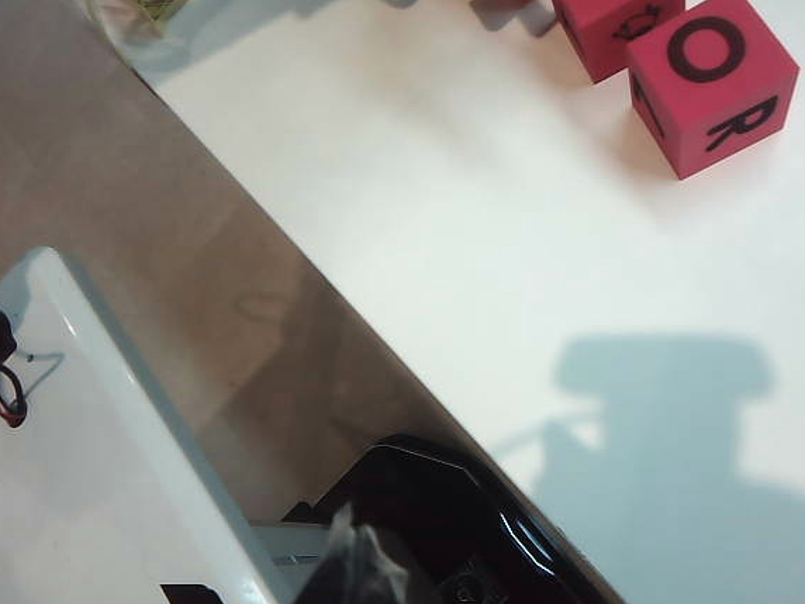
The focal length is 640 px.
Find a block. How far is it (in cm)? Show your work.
Location: (712, 76)
Edge pixels: (677, 18), (748, 144)
Size in pixels = √((748 − 677)² + (144 − 18)²) = 145 px
Actual size ≈ 6.6 cm
Depth = focal length × actual size / size in pixels = 640 × 6.6 / 145 = 29.1 cm
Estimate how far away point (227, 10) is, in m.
0.46
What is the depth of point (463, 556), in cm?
90.0
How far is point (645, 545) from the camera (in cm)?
27.9
